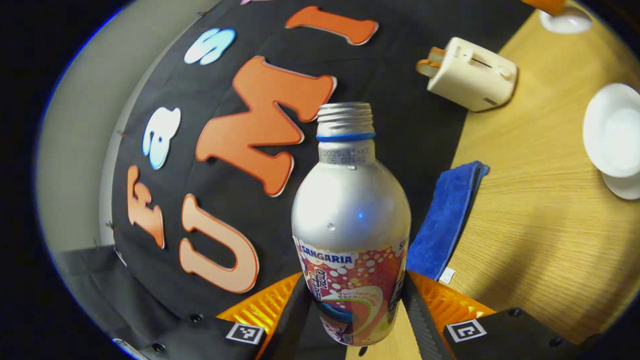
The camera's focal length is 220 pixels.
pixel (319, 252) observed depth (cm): 9.2
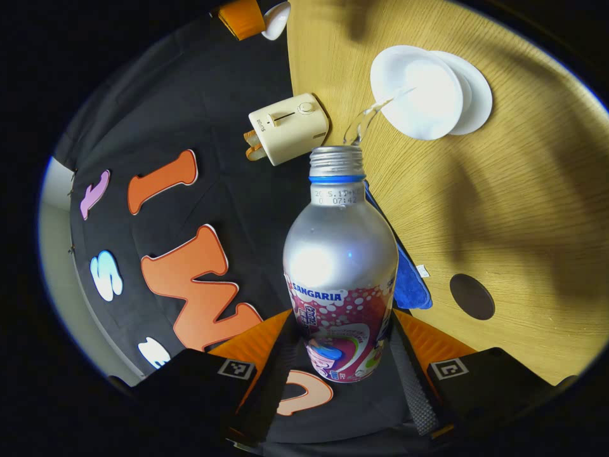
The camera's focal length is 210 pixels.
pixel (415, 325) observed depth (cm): 9.9
